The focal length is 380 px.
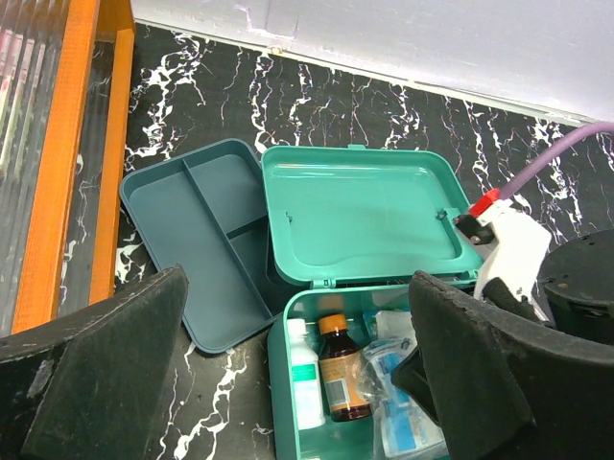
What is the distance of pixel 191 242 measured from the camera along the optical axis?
415mm

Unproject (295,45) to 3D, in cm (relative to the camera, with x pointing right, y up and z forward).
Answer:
(-0.6, 28.7, 57.3)

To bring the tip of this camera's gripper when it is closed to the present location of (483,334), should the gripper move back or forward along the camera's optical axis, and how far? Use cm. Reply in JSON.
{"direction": "back", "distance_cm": 6.1}

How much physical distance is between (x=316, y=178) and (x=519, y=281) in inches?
8.71

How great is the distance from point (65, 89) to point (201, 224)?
189mm

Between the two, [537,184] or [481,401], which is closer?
[481,401]

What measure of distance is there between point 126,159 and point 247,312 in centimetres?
23.1

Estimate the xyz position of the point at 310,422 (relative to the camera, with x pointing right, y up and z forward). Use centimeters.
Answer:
(0.9, -16.9, 33.3)

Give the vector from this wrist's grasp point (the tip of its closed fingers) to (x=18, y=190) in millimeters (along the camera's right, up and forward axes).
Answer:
(-191, 48, 105)

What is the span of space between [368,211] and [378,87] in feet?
0.926

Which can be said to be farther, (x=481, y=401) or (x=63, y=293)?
(x=63, y=293)

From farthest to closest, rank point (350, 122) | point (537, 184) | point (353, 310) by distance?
point (537, 184)
point (350, 122)
point (353, 310)

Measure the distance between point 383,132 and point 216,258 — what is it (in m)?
0.304

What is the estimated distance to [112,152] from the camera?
0.415 metres

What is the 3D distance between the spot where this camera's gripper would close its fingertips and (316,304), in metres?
0.193

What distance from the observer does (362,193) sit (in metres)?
0.401

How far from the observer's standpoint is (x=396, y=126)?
1.825 ft

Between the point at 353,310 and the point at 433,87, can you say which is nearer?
the point at 353,310

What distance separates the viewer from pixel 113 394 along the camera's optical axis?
0.094 meters

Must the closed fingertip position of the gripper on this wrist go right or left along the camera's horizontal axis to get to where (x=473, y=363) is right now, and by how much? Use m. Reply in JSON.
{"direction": "right", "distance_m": 0.045}

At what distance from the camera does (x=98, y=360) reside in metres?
0.087

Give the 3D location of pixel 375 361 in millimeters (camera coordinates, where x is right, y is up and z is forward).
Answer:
(71, -122, 352)

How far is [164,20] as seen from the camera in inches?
21.08

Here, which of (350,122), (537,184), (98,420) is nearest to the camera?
(98,420)

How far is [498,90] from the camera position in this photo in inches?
24.94

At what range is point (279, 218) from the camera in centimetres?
35.0

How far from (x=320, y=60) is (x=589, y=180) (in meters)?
0.476
